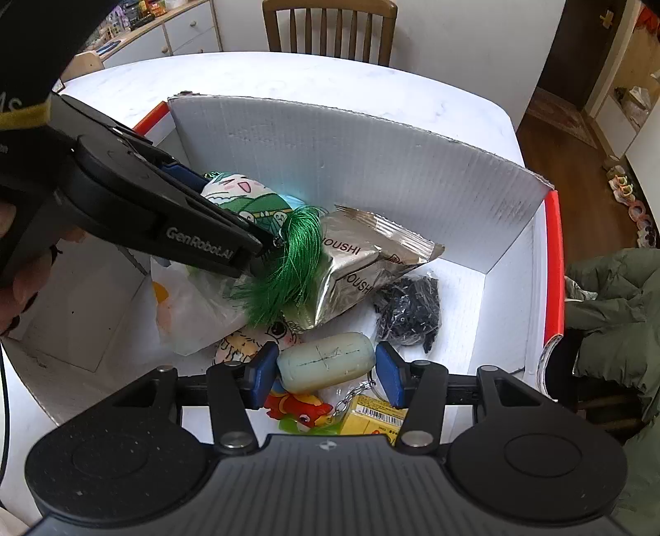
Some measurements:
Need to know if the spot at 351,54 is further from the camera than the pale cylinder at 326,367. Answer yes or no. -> Yes.
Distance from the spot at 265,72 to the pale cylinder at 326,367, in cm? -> 44.7
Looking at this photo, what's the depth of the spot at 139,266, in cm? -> 22.0
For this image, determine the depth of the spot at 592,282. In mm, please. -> 436
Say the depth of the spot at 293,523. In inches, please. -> 1.4
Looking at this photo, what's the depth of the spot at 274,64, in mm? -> 404
